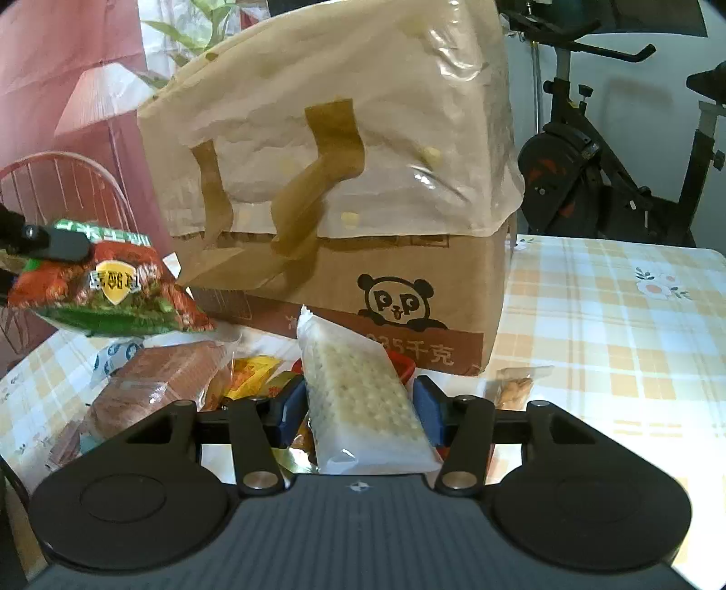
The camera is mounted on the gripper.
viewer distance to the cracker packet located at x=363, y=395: 109 mm
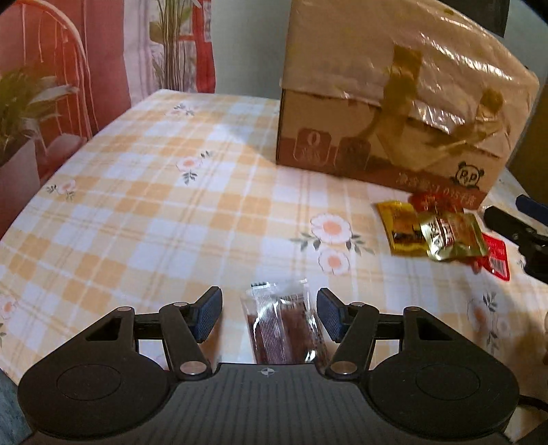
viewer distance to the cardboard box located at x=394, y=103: 200 mm
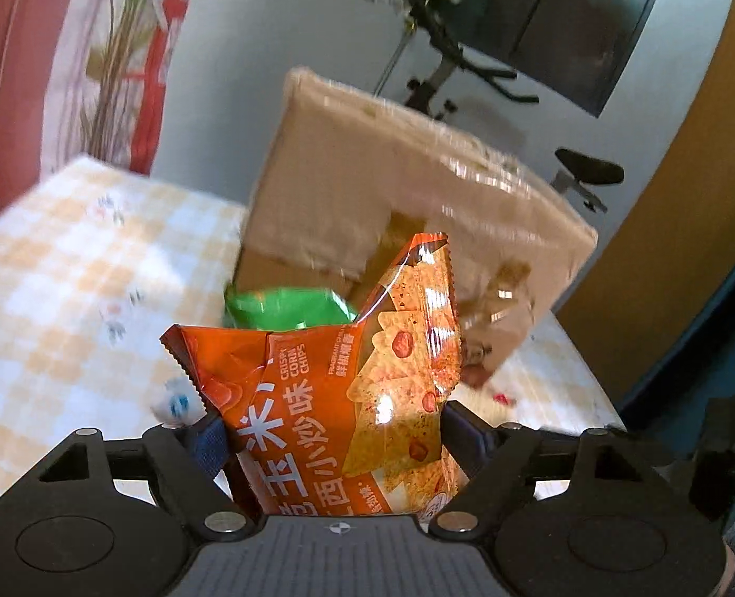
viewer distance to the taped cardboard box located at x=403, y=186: 275 mm
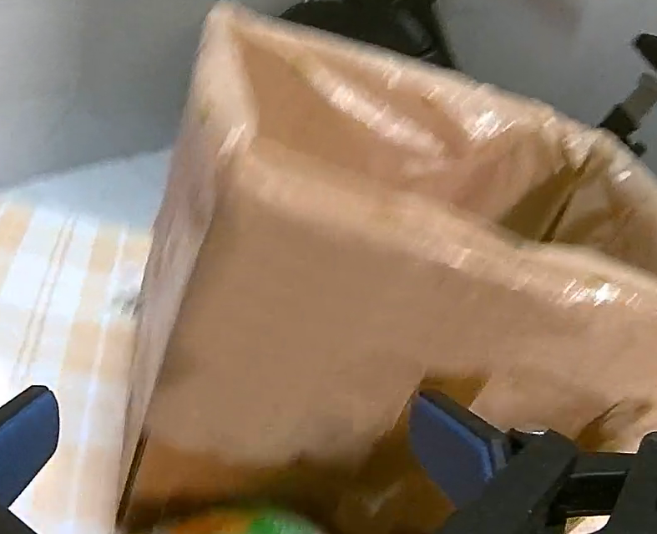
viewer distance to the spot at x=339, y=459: 271 mm
